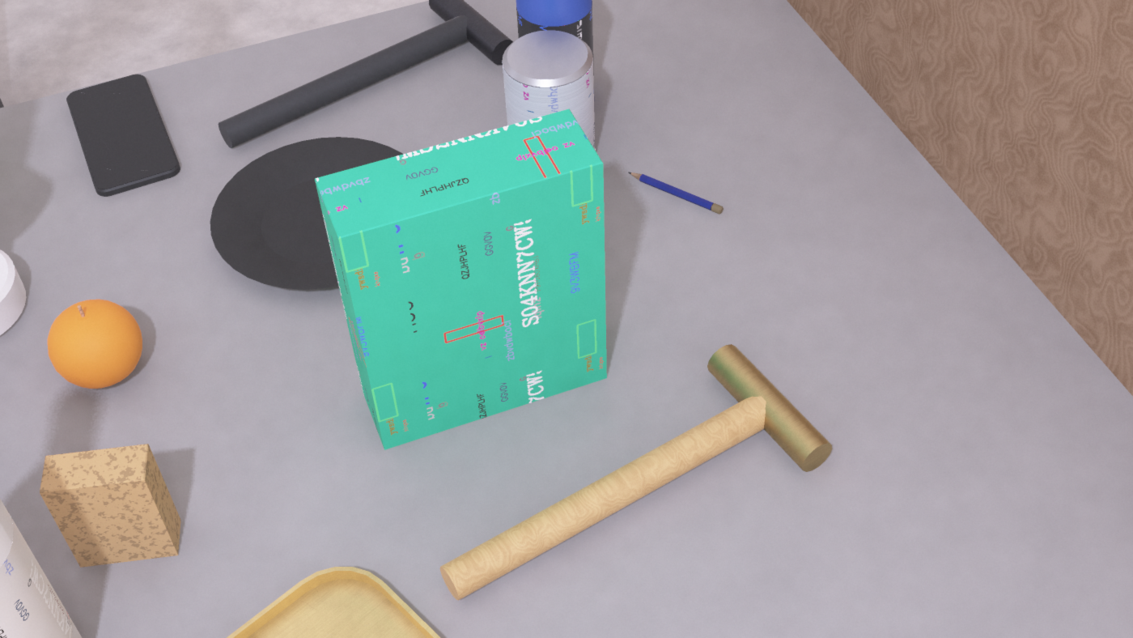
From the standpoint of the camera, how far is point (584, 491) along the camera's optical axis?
92.9 centimetres

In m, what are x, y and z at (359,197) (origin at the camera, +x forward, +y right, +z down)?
(0.854, -0.129, -0.076)

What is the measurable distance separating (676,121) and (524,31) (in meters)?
0.160

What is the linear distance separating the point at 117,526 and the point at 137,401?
149 millimetres

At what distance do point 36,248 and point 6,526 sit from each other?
43.7 centimetres

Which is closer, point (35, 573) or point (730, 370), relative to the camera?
point (35, 573)

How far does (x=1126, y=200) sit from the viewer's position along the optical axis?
37.01 inches

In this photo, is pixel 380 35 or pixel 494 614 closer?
pixel 494 614

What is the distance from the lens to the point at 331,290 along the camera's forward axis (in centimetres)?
109.8

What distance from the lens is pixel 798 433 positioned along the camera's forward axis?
3.133 feet

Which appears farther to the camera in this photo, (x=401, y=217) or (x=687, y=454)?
(x=687, y=454)

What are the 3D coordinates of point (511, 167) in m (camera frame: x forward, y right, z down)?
(0.868, -0.035, -0.096)

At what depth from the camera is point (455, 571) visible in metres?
0.890

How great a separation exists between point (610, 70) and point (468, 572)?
1.844 ft

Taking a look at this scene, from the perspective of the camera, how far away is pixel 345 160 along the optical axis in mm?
1188

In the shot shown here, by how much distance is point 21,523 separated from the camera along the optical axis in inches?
37.65

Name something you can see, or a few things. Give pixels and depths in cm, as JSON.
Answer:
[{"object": "phone", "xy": [122, 135], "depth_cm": 122.3}]

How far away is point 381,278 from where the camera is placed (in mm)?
867
